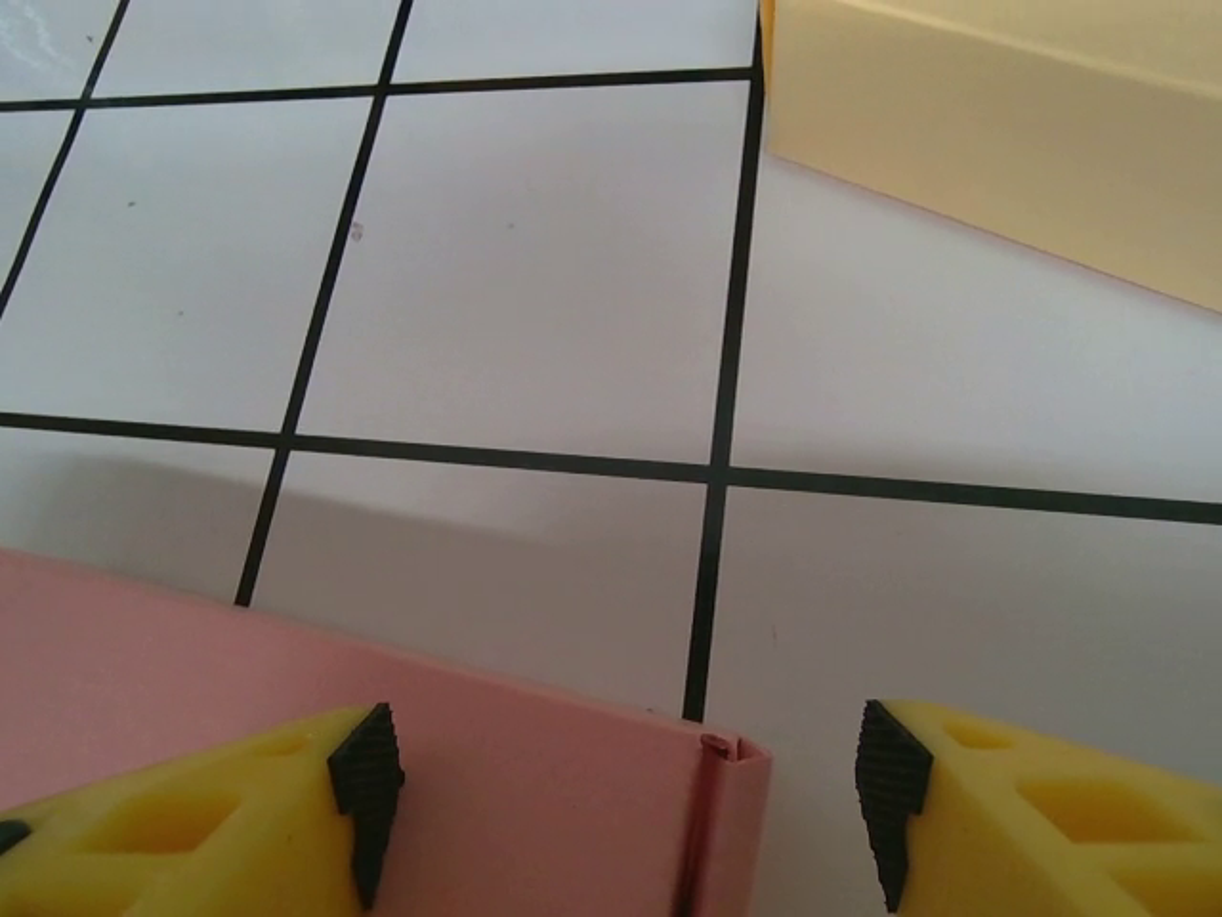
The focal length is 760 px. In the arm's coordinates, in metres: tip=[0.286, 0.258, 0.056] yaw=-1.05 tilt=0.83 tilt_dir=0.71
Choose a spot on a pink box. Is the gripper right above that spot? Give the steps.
Pink box: pixel (478, 784)
Where the gripper would land: (627, 745)
Error right in the picture: about -0.019 m
Error up in the picture: about -0.004 m
Picture right, in the arm's axes = (cos(yaw), sin(yaw)) = (cos(-1.05), sin(-1.05)) = (0.498, -0.867)
Picture up, in the arm's axes = (-sin(yaw), cos(yaw)) = (0.867, 0.498)
Move = error right * picture right + error up * picture up = -0.019 * (0.498, -0.867) + (-0.004) * (0.867, 0.498) = (-0.013, 0.014) m
New position = tip + move = (0.286, 0.258) + (-0.013, 0.014) = (0.273, 0.272) m
Distance to move = sqrt((-0.013)^2 + 0.014^2) = 0.019 m
Lined up (within 0.02 m)? 0.019 < 0.02, so yes
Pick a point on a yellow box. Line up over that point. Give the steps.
Yellow box: pixel (1012, 134)
Where the gripper would land: (627, 745)
Error right in the picture: about 0.068 m
Error up in the picture: about 0.100 m
Picture right, in the arm's axes = (cos(yaw), sin(yaw)) = (cos(-1.05), sin(-1.05)) = (0.498, -0.867)
Picture up, in the arm's axes = (-sin(yaw), cos(yaw)) = (0.867, 0.498)
Move = error right * picture right + error up * picture up = 0.068 * (0.498, -0.867) + 0.100 * (0.867, 0.498) = (0.121, -0.009) m
New position = tip + move = (0.286, 0.258) + (0.121, -0.009) = (0.407, 0.249) m
Distance to move = sqrt(0.121^2 + (-0.009)^2) = 0.121 m
Lined up to begin with (within 0.02 m)? 0.121 >= 0.02, so no
